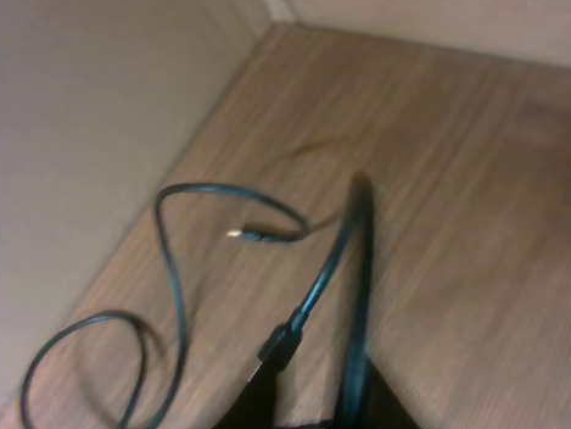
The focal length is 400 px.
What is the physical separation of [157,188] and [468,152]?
311mm

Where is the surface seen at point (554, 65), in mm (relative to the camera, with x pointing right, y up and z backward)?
(203, 113, -279)

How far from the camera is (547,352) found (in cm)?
21.5

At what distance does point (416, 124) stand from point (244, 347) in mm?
226

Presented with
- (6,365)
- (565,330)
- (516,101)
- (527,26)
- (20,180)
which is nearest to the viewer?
(565,330)

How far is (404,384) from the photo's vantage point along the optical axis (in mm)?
244

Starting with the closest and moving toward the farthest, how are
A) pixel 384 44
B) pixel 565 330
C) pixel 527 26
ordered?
1. pixel 565 330
2. pixel 527 26
3. pixel 384 44

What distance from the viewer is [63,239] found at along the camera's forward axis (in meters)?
0.39

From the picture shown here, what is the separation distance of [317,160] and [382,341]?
6.50 inches

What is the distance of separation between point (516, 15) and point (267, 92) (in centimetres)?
23.9

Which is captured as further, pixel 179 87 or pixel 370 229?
pixel 179 87

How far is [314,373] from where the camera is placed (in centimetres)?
27.3

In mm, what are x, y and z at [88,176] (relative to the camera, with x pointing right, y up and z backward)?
(-181, 36, -381)

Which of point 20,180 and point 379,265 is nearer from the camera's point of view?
point 379,265

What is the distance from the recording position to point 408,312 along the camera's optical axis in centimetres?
26.1

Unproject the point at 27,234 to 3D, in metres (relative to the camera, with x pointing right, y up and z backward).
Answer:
(-0.225, -0.018, -0.363)

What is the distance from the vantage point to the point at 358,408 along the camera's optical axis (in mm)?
62

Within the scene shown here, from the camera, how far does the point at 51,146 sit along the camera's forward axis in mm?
349

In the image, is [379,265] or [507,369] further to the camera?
[379,265]

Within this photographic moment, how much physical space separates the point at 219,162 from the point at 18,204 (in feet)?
0.57

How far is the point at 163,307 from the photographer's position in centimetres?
36.3

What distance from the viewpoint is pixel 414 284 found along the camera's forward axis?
26.6 centimetres

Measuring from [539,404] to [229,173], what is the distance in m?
0.31
